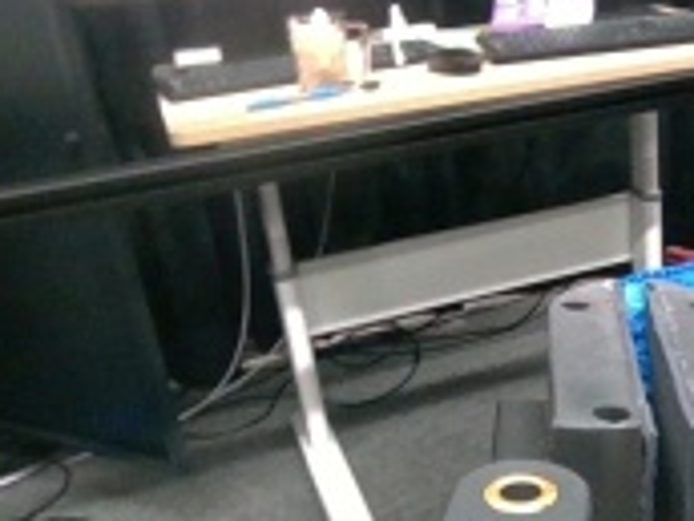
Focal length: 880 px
What's the depth of the desk near 498,74 in this frame? -> 4.1 feet
Find the distance between the black bar near 296,167 and the camera. -> 3.3 feet
I wonder if the spot at 268,6 is further away from the camera than the spot at 417,74. True or false? -> True
Give me the range from the camera to the spot at 583,413. -> 0.3 feet
What's the length of the vector from the spot at 583,413 to the black bar near 296,167? -> 3.1 feet
